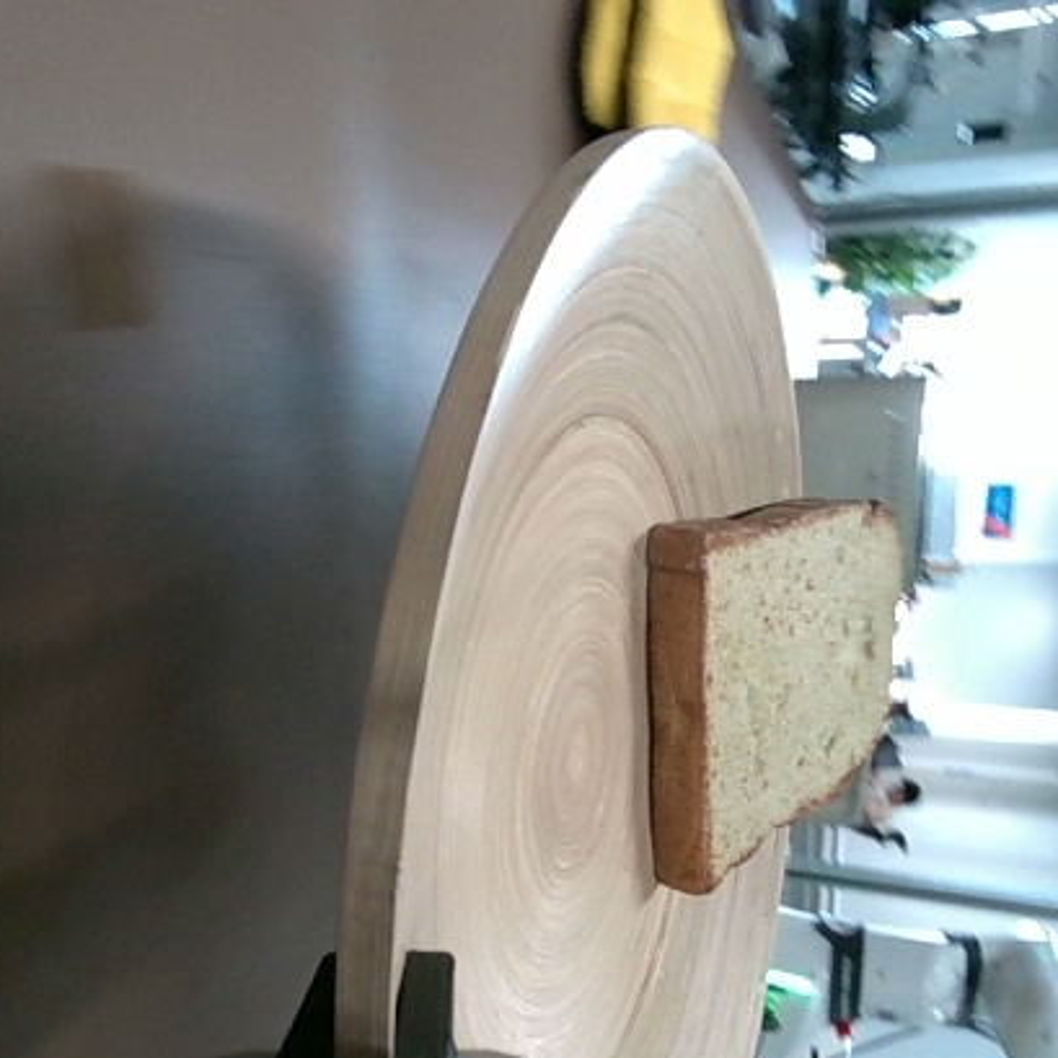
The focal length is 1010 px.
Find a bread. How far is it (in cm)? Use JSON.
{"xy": [774, 601], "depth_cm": 31.2}
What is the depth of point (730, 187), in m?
0.248
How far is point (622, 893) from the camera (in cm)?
28.8
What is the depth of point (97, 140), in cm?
19.4
